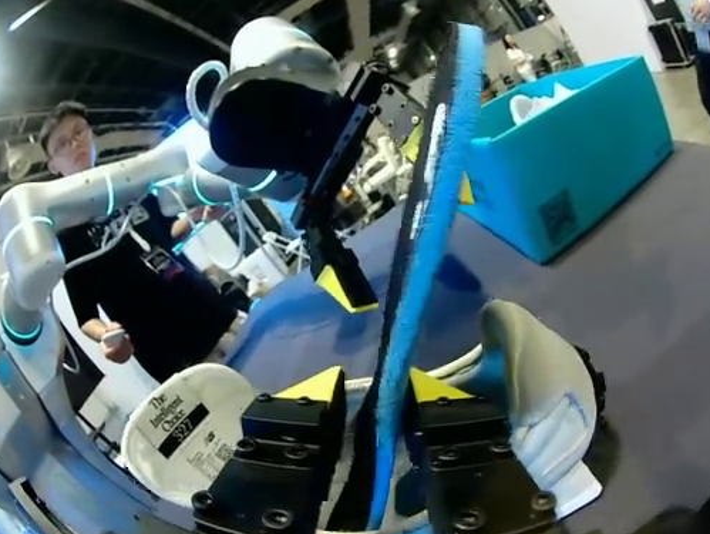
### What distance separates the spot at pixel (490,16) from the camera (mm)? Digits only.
4331

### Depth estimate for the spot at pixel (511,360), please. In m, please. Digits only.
0.091

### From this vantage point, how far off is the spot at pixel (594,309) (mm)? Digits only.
185

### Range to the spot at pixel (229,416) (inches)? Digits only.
5.2

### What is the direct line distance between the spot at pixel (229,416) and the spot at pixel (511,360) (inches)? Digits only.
5.3

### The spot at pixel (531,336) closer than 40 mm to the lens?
Nope.

